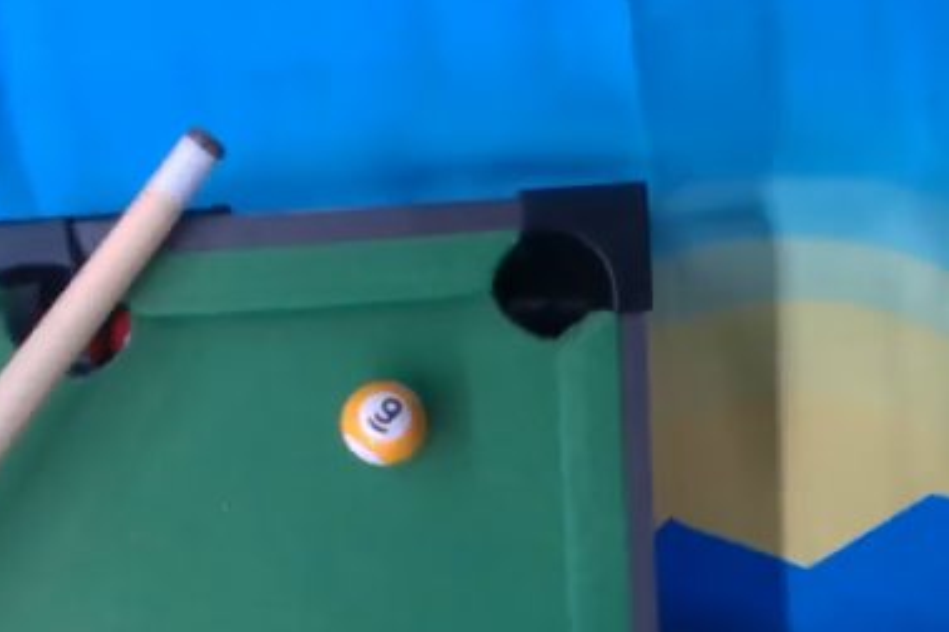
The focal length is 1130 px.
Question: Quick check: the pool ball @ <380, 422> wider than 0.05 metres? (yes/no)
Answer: No.

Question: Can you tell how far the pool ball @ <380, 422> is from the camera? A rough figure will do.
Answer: About 13 inches.

